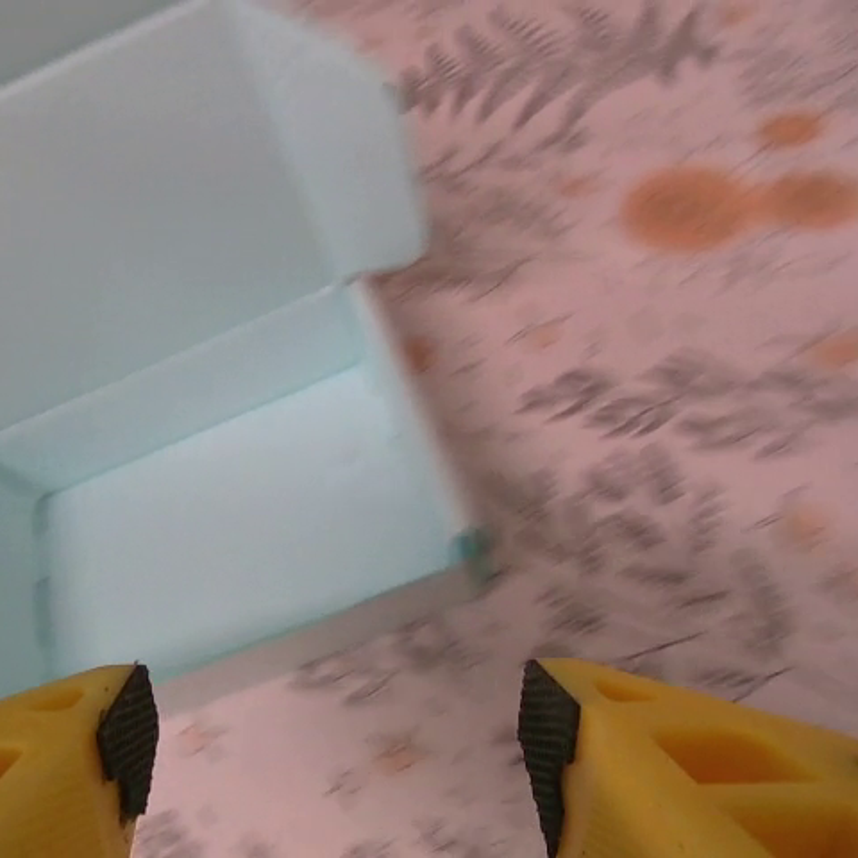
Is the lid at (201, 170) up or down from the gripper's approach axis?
Up.

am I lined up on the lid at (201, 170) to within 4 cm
No.

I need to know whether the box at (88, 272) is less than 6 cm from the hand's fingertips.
No.

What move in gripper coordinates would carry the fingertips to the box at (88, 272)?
7.0 cm left; 2.7 cm up; 13.2 cm forward.

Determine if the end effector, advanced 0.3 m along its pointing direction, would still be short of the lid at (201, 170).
No.

